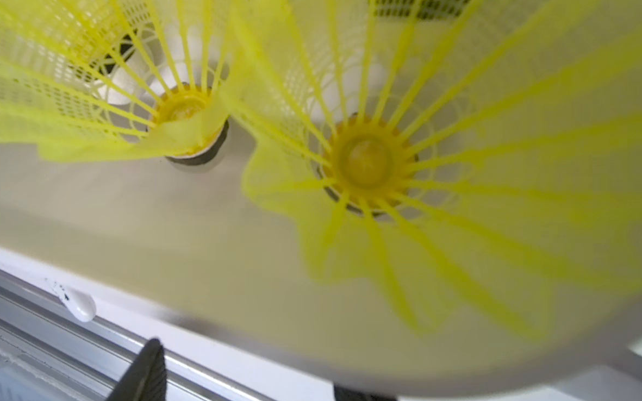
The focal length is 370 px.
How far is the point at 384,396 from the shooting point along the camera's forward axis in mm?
83

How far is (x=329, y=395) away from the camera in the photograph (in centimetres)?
17.7

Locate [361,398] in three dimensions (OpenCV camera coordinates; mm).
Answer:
(7, 36, 81)

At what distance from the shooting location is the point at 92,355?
208 mm

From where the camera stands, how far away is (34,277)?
0.193 metres

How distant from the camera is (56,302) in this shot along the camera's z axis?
198mm

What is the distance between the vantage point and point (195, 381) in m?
0.194

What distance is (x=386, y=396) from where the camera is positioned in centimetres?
8.3

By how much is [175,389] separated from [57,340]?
3.40 inches

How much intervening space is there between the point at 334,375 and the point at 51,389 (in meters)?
0.254

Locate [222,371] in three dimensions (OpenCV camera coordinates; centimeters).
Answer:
(-5.1, 7.8, 18.7)

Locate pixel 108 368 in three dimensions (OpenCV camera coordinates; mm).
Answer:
(-126, 93, 209)

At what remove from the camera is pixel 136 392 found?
0.245ft

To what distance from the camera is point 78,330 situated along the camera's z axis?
204 millimetres
